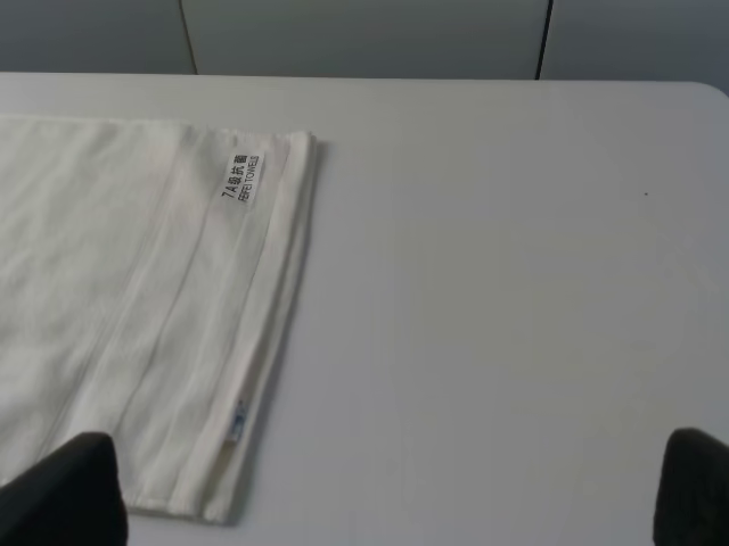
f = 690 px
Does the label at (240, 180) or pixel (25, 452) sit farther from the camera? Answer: The label at (240, 180).
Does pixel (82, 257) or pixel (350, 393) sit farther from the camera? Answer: Pixel (82, 257).
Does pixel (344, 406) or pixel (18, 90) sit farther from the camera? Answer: Pixel (18, 90).
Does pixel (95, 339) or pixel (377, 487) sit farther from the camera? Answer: Pixel (95, 339).
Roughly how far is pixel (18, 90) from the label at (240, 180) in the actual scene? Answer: About 255 millimetres.
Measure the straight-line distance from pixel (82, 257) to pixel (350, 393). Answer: About 223 millimetres.
